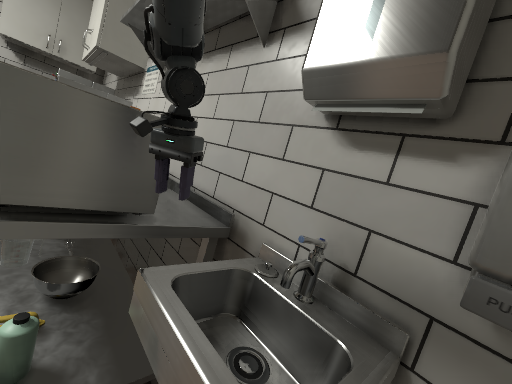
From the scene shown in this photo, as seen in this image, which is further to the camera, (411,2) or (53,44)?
(53,44)

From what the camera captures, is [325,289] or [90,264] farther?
[90,264]

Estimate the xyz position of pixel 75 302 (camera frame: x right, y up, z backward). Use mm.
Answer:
(-836, -512, -1083)

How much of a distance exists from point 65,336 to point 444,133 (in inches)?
53.69

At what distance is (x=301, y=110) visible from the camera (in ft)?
2.254

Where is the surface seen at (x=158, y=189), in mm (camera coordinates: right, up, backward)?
(-207, 5, -497)

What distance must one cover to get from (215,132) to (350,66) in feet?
2.147

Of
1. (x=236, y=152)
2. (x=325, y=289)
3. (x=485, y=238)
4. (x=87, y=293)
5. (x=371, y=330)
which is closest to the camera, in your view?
(x=485, y=238)

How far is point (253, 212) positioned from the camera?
0.774m

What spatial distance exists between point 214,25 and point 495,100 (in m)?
1.143

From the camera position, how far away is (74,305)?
1.064m

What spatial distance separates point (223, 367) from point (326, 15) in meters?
0.672

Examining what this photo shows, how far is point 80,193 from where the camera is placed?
56.4 cm

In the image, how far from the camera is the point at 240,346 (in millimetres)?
510

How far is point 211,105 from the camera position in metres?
1.055

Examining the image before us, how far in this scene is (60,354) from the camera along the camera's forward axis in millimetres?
834

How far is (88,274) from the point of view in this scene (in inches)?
47.86

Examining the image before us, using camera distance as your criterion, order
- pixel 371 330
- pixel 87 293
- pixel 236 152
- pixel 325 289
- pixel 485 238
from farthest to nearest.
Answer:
pixel 87 293 → pixel 236 152 → pixel 325 289 → pixel 371 330 → pixel 485 238

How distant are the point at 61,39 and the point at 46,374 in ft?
10.568

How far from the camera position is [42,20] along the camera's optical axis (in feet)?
7.948

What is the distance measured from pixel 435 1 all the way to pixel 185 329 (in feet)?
2.070

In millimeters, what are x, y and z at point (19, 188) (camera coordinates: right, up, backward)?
(-498, 7, -492)
